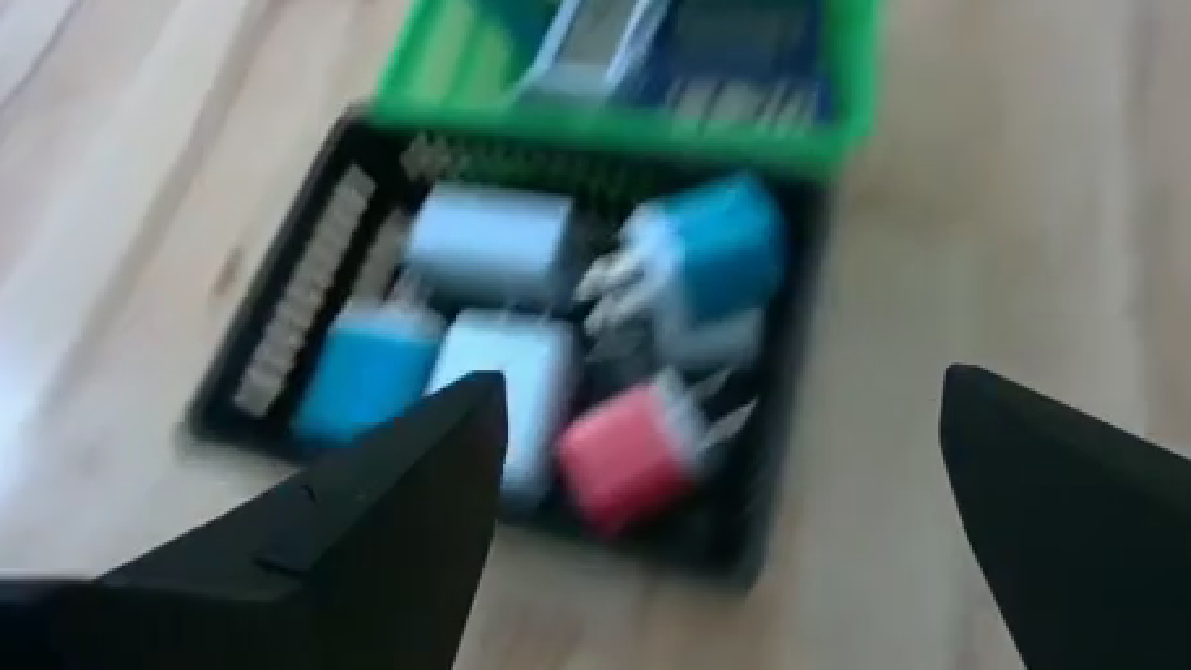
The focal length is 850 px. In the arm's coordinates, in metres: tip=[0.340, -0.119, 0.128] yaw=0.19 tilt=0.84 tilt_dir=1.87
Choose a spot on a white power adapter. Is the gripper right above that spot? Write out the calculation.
White power adapter: pixel (514, 345)
Where the gripper would land: (747, 526)
Offset right in the image ≈ -0.065 m
Offset up in the image ≈ 0.056 m
Image right, in the arm's axes = (cos(yaw), sin(yaw)) = (cos(0.19), sin(0.19)) = (0.982, 0.189)
Image up, in the arm's axes = (-sin(yaw), cos(yaw)) = (-0.189, 0.982)
Move = offset right × image right + offset up × image up = -0.065 × (0.982, 0.189) + 0.056 × (-0.189, 0.982) = (-0.074, 0.043) m
New position = tip + move = (0.340, -0.119) + (-0.074, 0.043) = (0.266, -0.076) m
Length of the move = √((-0.074)² + 0.043²) = 0.086 m
Lined up (within 0.02 m)? 0.086 ≥ 0.02, so no
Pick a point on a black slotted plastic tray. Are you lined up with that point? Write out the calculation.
Black slotted plastic tray: pixel (379, 165)
Where the gripper would land: (747, 526)
Offset right in the image ≈ -0.111 m
Offset up in the image ≈ 0.117 m
Image right, in the arm's axes = (cos(yaw), sin(yaw)) = (cos(0.19), sin(0.19)) = (0.982, 0.189)
Image up, in the arm's axes = (-sin(yaw), cos(yaw)) = (-0.189, 0.982)
Move = offset right × image right + offset up × image up = -0.111 × (0.982, 0.189) + 0.117 × (-0.189, 0.982) = (-0.131, 0.094) m
New position = tip + move = (0.340, -0.119) + (-0.131, 0.094) = (0.209, -0.025) m
Length of the move = √((-0.131)² + 0.094²) = 0.161 m
Lined up (within 0.02 m)? 0.161 ≥ 0.02, so no
